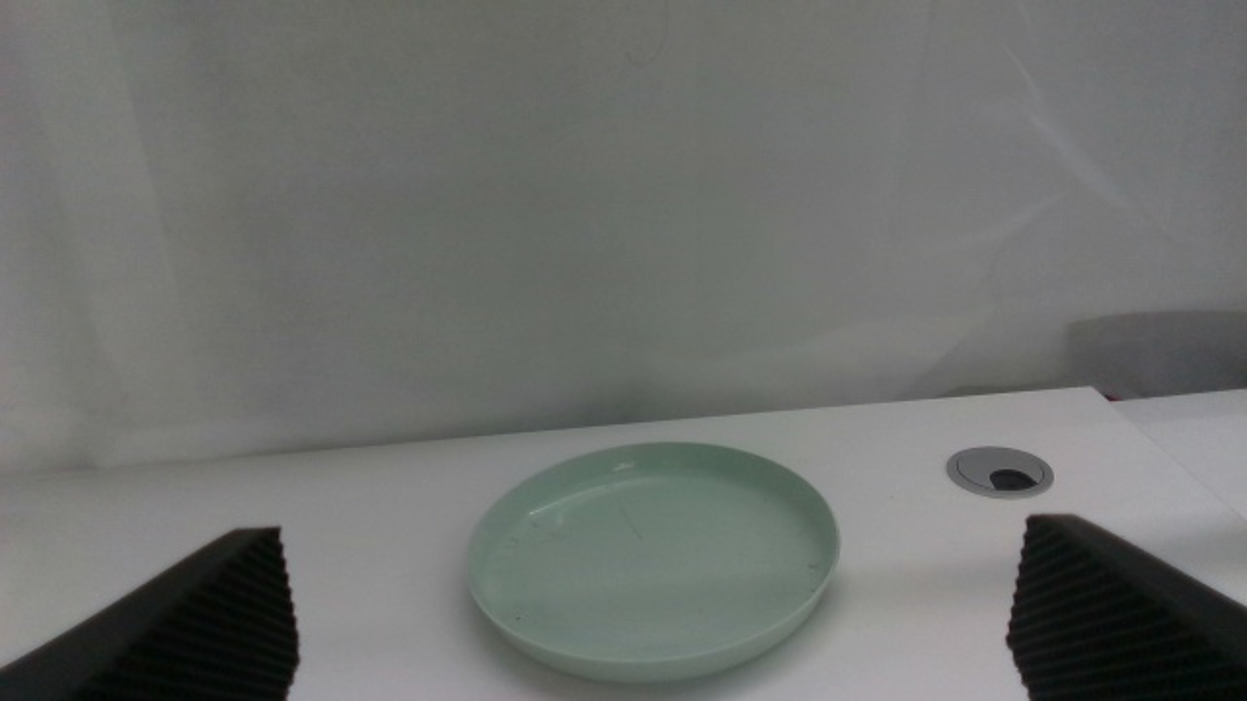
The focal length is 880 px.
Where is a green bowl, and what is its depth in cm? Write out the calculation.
Position in the image: (653, 555)
Edges: (468, 562), (836, 562)
Size in pixels = 836 - 468 = 368 px
Real size: about 18.0 cm
Distance = focal length * real size / size in pixels = 880 * 18.0 / 368 = 43.0 cm
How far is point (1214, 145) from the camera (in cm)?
60.3
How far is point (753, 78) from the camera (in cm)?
54.6
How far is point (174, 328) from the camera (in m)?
0.575
